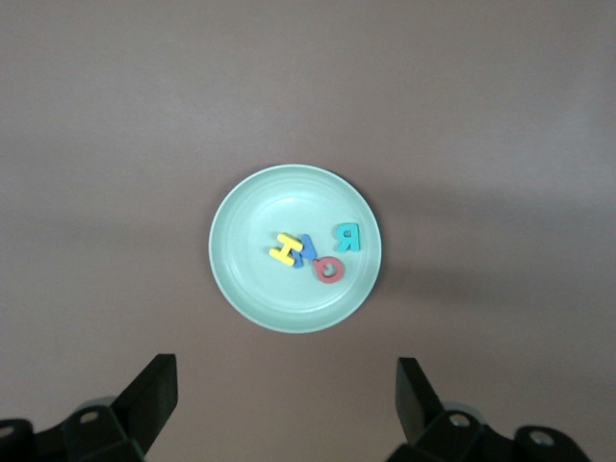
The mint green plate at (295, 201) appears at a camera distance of 0.437 m.
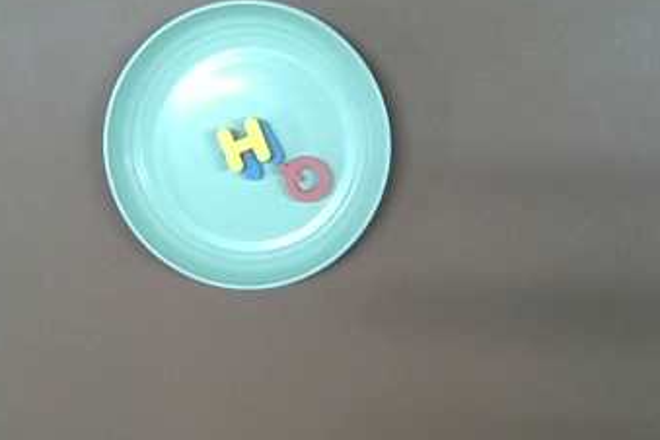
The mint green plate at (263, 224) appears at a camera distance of 0.548 m.
